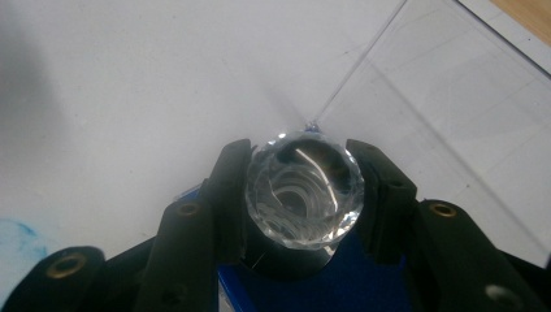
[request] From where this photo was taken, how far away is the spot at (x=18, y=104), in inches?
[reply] Close to 6.7 inches.
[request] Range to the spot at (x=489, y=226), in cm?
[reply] Around 16.0 centimeters.
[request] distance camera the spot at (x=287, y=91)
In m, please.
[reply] Estimated at 0.189 meters.
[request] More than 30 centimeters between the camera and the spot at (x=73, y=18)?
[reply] no
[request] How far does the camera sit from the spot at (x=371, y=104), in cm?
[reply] 19.0 centimeters, roughly.
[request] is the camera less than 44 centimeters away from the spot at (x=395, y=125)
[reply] yes
